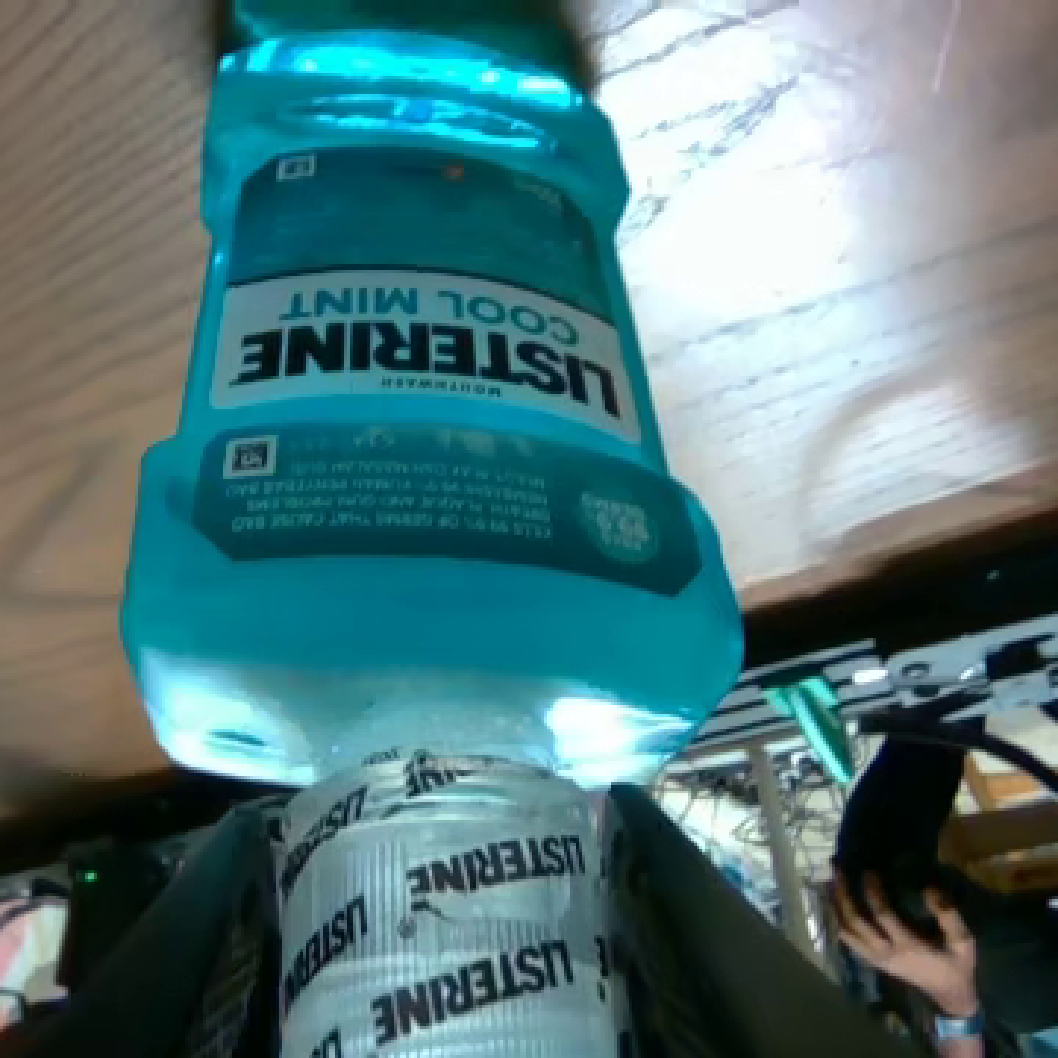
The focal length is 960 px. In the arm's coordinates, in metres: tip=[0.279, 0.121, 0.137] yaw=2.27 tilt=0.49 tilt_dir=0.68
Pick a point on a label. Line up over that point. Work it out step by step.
Label: at (315, 489)
Spot straight below the gripper: (415, 755)
Gap right in the picture ≈ -0.011 m
Gap up in the picture ≈ 0.015 m
Picture right, in the arm's axes = (cos(yaw), sin(yaw)) = (cos(2.27), sin(2.27)) = (-0.644, 0.765)
Picture up, in the arm's axes = (-sin(yaw), cos(yaw)) = (-0.765, -0.644)
Move = gap right × picture right + gap up × picture up = -0.011 × (-0.644, 0.765) + 0.015 × (-0.765, -0.644) = (-0.004, -0.018) m
Target = tip + move = (0.279, 0.121) + (-0.004, -0.018) = (0.275, 0.103) m
Distance to move = √((-0.004)² + (-0.018)²) = 0.018 m
Already lined up (within 0.02 m)? 0.018 < 0.02, so yes
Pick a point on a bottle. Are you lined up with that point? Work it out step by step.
Bottle: at (427, 562)
Spot straight below the gripper: (415, 755)
Gap right in the picture ≈ 0.002 m
Gap up in the picture ≈ 0.013 m
Picture right, in the arm's axes = (cos(yaw), sin(yaw)) = (cos(2.27), sin(2.27)) = (-0.644, 0.765)
Picture up, in the arm's axes = (-sin(yaw), cos(yaw)) = (-0.765, -0.644)
Move = gap right × picture right + gap up × picture up = 0.002 × (-0.644, 0.765) + 0.013 × (-0.765, -0.644) = (-0.011, -0.007) m
Target = tip + move = (0.279, 0.121) + (-0.011, -0.007) = (0.268, 0.114) m
Distance to move = √((-0.011)² + (-0.007)²) = 0.013 m
Lined up (within 0.02 m)? 0.013 < 0.02, so yes
